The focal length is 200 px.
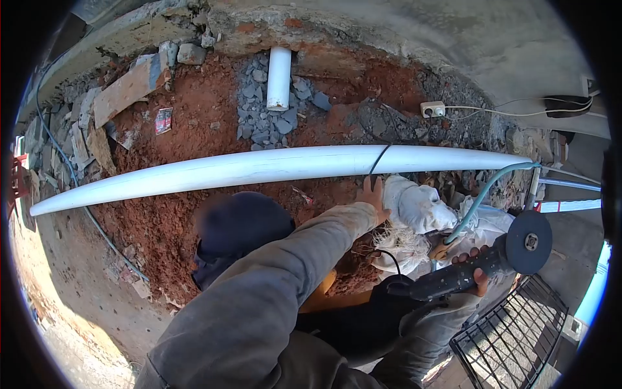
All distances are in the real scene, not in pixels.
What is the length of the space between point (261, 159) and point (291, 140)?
37.3 cm

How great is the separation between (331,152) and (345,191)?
24.0cm

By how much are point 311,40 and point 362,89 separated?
0.411 metres

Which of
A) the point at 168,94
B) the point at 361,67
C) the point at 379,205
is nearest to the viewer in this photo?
the point at 379,205

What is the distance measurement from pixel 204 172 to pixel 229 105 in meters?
0.386

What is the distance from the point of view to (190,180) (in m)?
0.469

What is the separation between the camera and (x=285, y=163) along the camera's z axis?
492 millimetres

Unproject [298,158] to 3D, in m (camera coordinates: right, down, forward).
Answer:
(-0.037, -0.093, 0.496)

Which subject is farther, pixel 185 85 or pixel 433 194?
pixel 185 85

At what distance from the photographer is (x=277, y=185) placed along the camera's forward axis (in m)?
0.739

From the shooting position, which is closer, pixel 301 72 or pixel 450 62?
pixel 450 62

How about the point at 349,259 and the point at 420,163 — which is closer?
the point at 420,163

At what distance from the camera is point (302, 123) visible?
0.830 meters

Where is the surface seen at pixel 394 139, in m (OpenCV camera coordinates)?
(0.307, -0.211, 0.689)

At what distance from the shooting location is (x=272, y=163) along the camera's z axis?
0.490m

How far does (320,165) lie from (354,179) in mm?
246

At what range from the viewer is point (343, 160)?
1.707 feet

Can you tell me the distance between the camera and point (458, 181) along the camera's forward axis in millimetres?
739

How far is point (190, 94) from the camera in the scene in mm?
614

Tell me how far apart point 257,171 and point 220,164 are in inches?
4.01

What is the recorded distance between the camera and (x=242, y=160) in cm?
48.1

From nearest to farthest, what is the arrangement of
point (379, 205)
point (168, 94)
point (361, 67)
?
point (379, 205) < point (168, 94) < point (361, 67)

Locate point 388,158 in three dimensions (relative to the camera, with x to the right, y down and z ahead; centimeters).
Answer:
(21.4, -10.6, 53.6)
